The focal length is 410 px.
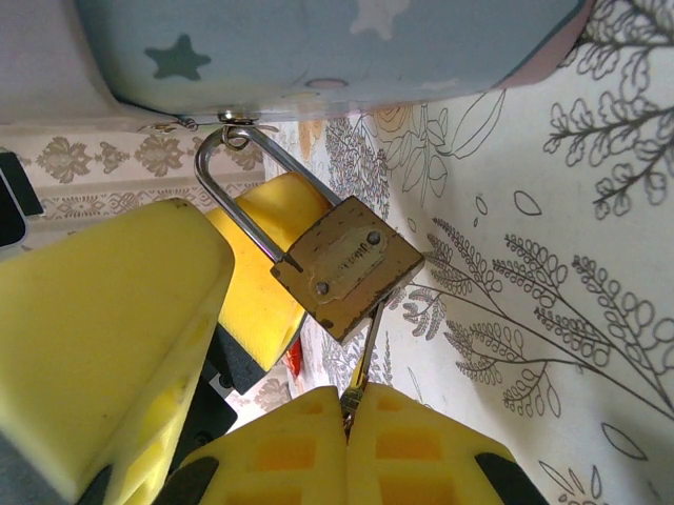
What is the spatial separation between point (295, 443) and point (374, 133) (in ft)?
0.325

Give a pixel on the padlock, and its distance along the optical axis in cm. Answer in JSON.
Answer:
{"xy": [349, 264], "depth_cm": 9.7}

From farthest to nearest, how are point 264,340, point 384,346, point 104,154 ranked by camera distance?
point 104,154 → point 384,346 → point 264,340

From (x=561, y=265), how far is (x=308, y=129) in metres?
0.205

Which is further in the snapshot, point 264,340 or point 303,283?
point 264,340

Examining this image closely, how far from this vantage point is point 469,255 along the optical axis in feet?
0.287

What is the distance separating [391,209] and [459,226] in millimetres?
41

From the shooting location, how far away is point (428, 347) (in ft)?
0.375

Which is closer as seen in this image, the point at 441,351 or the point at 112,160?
the point at 441,351

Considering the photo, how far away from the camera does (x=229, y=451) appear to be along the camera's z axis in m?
0.065

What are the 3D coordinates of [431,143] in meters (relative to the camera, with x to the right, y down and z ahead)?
(0.022, -0.026, 0.098)

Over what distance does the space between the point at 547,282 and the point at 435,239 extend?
38mm

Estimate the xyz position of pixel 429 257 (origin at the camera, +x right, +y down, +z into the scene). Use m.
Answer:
(0.023, 0.001, 0.107)

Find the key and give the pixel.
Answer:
[367, 343]

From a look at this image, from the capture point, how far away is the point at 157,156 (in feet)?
2.103

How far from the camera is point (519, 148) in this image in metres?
0.068

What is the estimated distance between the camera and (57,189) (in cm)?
61.1

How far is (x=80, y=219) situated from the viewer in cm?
62.2

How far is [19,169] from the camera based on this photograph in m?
0.134
